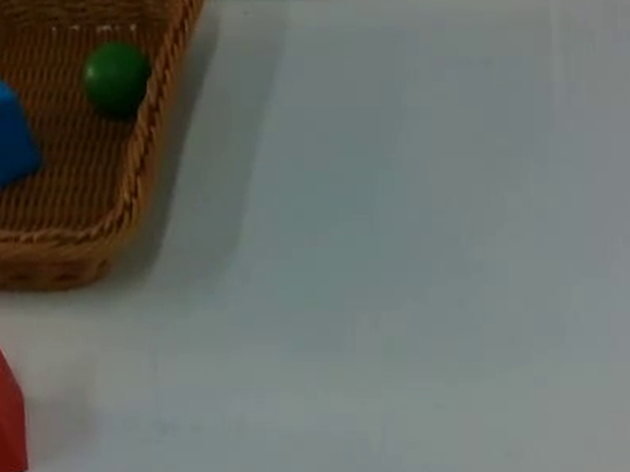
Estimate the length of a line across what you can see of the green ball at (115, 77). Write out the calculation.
Actual span ≈ 4.4 cm
Edges: (105, 113), (125, 44)
Span in the image = sqrt((125 - 105)^2 + (113 - 44)^2) = 72 px
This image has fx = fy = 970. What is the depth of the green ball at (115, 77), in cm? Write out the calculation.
Depth = focal length * actual span / span in the image = 970 * 4.4 / 72 = 59.3 cm
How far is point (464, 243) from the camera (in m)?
0.550
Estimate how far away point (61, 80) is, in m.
0.657
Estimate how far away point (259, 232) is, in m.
0.570
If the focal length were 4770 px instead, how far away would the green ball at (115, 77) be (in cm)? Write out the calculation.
Depth = focal length * actual span / span in the image = 4770 * 4.4 / 72 = 291.5 cm
